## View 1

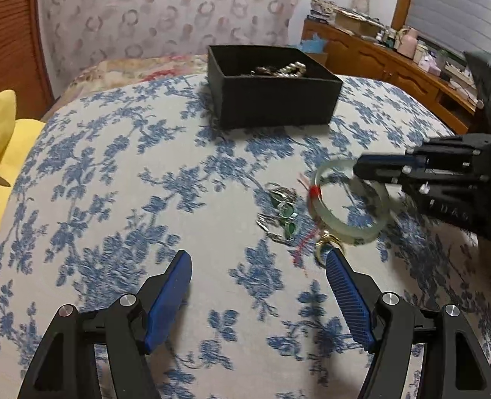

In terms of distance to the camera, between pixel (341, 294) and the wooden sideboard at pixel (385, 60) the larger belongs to the wooden sideboard at pixel (385, 60).
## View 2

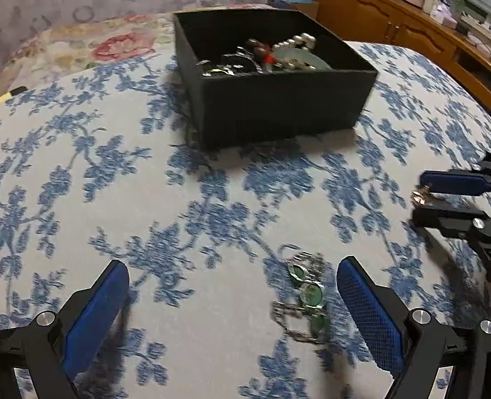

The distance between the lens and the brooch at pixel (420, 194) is 17 cm.
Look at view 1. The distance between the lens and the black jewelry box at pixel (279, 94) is 21 cm.
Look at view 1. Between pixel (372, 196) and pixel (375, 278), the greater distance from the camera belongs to pixel (372, 196).
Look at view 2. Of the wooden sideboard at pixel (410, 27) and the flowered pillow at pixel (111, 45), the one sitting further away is the wooden sideboard.
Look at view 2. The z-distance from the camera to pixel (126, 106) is 20 cm.
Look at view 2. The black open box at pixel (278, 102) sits 16 cm from the camera.
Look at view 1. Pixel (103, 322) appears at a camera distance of 7 cm.
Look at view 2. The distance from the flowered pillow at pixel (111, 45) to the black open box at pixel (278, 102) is 104 cm.
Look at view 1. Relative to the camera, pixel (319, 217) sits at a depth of 16 cm.
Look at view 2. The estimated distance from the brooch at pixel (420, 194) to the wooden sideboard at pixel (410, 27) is 144 cm.
